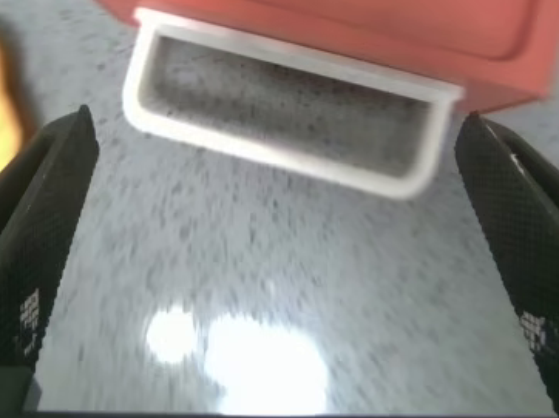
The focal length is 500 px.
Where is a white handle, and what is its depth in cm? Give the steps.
Position in the image: (434, 91)
Opposite edges: (129, 66), (440, 146)
Size in pixels = sqrt((440 - 129)**2 + (146 - 66)**2) = 321 px
Real size ~ 14.9 cm
Distance = focal length * real size / size in pixels = 500 * 14.9 / 321 = 23.2 cm
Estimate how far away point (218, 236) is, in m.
0.277
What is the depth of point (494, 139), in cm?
10.8
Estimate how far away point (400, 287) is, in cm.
26.7
